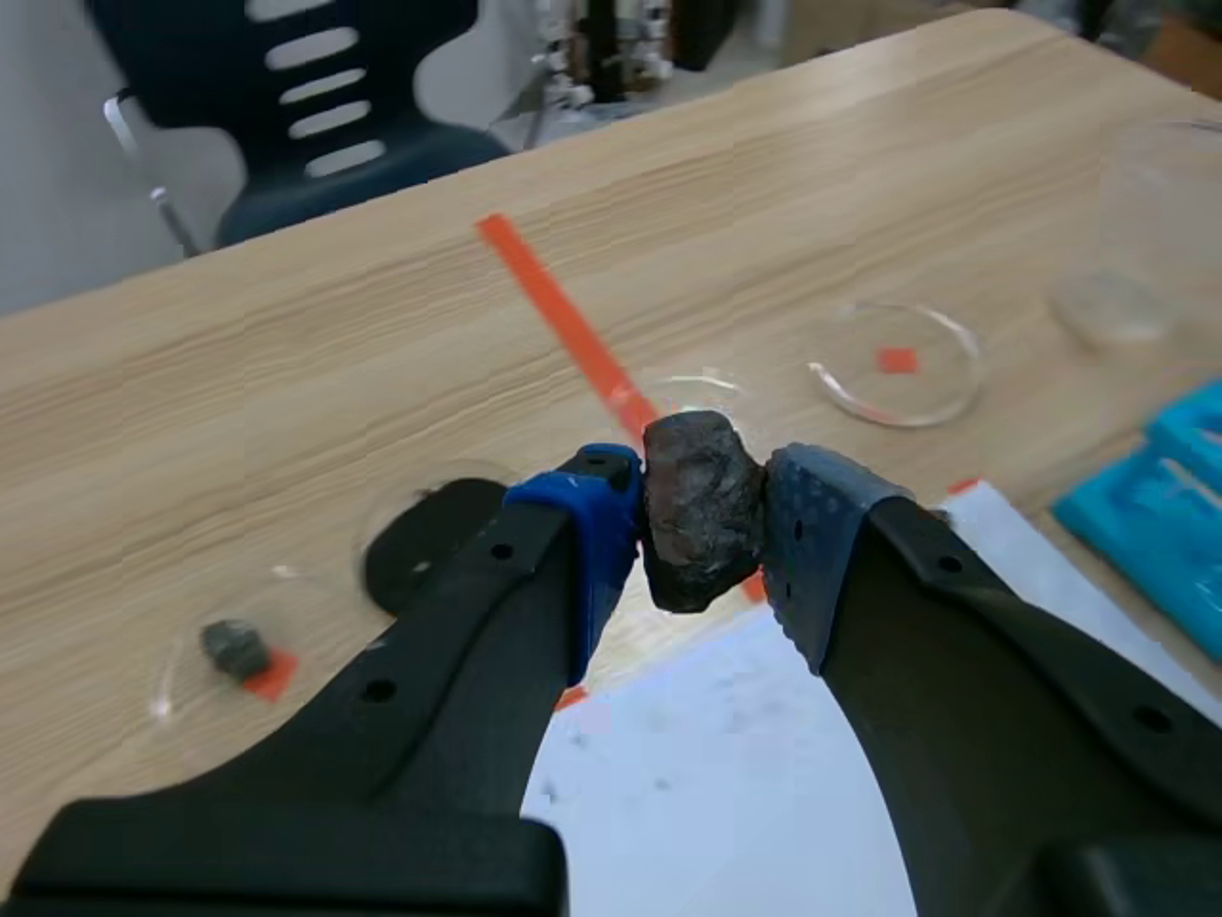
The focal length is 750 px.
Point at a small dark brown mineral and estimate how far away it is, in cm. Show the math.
Pixel: (701, 539)
Endpoints: (701, 610), (705, 412)
Apparent size = √((705 - 701)² + (610 - 412)²) = 198 px
Real size ≈ 3.7 cm
Distance = focal length · real size / apparent size = 750 · 3.7 / 198 = 14.0 cm
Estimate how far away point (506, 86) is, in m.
1.910
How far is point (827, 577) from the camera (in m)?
0.120
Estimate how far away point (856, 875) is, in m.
0.263
